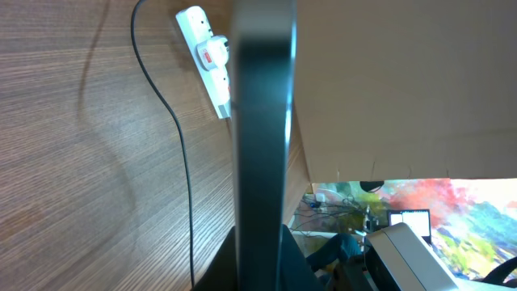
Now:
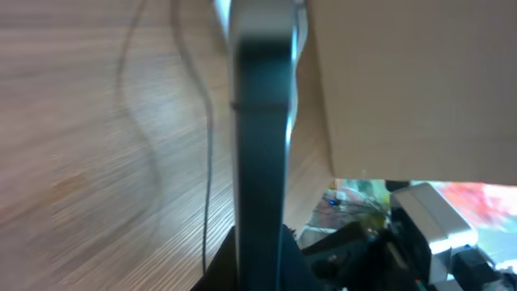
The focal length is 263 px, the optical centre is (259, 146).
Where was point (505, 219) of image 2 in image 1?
[471, 207]
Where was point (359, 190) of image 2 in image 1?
[338, 190]
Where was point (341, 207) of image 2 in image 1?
[321, 209]
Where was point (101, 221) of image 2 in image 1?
[60, 255]
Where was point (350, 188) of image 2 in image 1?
[329, 190]
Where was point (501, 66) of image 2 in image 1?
[454, 70]
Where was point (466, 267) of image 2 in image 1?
moved
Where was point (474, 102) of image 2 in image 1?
[434, 103]
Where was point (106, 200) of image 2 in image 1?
[65, 231]
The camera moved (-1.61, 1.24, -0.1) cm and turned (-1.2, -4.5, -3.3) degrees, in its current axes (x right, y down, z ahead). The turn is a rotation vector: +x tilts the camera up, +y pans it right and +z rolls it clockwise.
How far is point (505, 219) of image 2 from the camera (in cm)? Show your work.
In image 1: (471, 207)
Lens distortion: small
With the camera's turn undone = (471, 207) rotated by (1.2, 4.5, 3.3) degrees = (502, 219)
Disparity in x = 502 - 505 = -3 px, too small to triangulate
Depth by eye ≈ 194.3 cm
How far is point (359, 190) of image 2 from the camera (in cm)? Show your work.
In image 1: (338, 190)
Lens distortion: small
With the camera's turn undone = (338, 190) rotated by (1.2, 4.5, 3.3) degrees = (358, 191)
Disparity in x = 358 - 359 = -1 px, too small to triangulate
Depth by eye ≈ 245.5 cm
